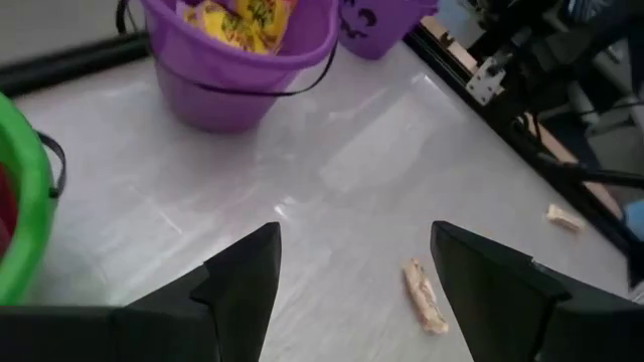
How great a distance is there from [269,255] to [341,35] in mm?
488

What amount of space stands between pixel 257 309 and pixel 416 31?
681 millimetres

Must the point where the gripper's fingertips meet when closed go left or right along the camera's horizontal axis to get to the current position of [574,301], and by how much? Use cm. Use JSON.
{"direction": "right", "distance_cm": 3.4}

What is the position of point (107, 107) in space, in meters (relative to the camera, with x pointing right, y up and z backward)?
(-0.204, 0.073, -0.303)

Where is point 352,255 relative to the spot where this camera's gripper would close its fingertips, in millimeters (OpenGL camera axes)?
(20, -57, -236)

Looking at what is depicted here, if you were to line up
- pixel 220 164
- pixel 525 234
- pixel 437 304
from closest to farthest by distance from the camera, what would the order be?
1. pixel 220 164
2. pixel 437 304
3. pixel 525 234

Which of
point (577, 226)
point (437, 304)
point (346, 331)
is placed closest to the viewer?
point (346, 331)

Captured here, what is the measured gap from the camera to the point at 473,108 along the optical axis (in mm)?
610

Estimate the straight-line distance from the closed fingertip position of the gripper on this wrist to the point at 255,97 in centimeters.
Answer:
20.7

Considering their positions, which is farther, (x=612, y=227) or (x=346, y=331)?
(x=612, y=227)

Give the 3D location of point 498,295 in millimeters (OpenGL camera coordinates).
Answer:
(38, -24, -70)

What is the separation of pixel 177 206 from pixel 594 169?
697 millimetres

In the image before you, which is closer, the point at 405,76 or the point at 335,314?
the point at 335,314

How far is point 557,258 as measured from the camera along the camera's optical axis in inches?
19.86

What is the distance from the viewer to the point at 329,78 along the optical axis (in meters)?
0.47

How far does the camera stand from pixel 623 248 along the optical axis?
598 mm

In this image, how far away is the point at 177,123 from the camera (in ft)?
1.07

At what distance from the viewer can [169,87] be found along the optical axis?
0.29m

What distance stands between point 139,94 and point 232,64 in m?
0.15

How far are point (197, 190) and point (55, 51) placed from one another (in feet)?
0.58

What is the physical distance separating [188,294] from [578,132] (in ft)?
6.86

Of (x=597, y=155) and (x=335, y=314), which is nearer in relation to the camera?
(x=335, y=314)

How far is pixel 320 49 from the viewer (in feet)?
0.86

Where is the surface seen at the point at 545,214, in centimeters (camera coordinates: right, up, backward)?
(37.6, -5.1, -54.9)

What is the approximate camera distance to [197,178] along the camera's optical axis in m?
0.31

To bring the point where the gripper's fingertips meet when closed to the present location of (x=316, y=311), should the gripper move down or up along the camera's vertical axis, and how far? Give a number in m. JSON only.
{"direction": "down", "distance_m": 0.098}

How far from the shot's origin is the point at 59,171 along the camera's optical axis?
0.26 m
